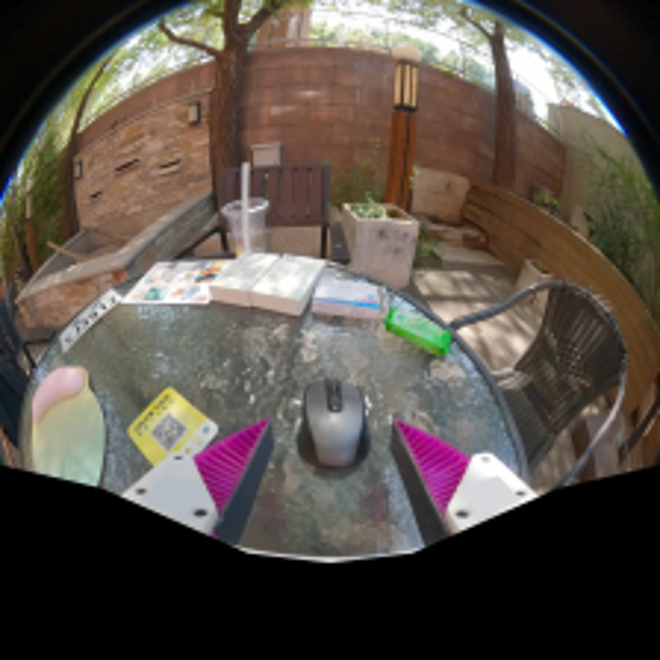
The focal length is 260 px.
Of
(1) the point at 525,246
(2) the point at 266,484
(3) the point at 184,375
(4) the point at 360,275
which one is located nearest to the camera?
(2) the point at 266,484

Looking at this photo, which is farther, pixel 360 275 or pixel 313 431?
pixel 360 275

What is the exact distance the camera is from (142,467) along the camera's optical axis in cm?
17.3

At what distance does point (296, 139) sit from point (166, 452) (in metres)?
3.315

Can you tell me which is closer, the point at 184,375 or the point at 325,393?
the point at 325,393

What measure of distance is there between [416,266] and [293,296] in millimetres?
2034

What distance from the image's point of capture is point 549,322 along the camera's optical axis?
1.919 ft

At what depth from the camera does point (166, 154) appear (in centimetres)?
204.6

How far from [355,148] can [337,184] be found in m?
0.540

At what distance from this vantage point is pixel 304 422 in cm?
21.7

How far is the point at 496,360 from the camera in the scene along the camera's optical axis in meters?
1.310

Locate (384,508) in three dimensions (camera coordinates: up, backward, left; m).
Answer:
(-0.151, -0.174, -0.046)

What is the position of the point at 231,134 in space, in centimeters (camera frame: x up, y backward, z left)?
(217.1, -207.2, 110.2)

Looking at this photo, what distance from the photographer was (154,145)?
190.2cm

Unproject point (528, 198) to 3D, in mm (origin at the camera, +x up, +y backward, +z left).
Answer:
(2190, -2870, -3339)

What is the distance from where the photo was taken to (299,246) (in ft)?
6.751

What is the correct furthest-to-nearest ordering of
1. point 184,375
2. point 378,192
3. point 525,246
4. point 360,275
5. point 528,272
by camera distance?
point 378,192, point 525,246, point 528,272, point 360,275, point 184,375

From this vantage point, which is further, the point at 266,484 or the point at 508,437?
the point at 508,437

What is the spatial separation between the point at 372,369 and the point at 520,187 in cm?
452.4

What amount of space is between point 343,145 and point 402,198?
4.658 feet

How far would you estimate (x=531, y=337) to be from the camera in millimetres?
1495

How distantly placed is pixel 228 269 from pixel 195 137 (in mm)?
3009

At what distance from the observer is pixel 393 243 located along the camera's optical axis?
1558mm
